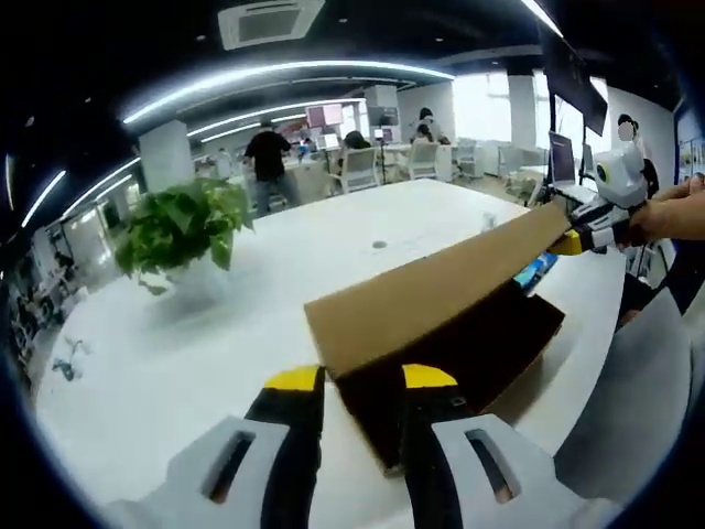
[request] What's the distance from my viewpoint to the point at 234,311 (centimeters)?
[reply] The range from the camera to the point at 234,311 is 44.9 cm.
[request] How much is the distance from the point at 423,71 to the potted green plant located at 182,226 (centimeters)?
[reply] As the crow flies, the point at 423,71 to the potted green plant located at 182,226 is 574.4 cm.
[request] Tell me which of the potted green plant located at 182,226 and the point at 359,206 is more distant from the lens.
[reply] Given the potted green plant located at 182,226 and the point at 359,206, the farther one from the lens is the point at 359,206.
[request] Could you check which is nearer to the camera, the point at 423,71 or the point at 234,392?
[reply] Between the point at 423,71 and the point at 234,392, the one more in the foreground is the point at 234,392.
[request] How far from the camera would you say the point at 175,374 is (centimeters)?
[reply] The distance between the lens and the point at 175,374 is 29.6 cm.
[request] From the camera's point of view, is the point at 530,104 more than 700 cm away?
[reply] No.
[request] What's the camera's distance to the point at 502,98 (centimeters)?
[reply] From where the picture was taken, the point at 502,98 is about 335.7 cm away.
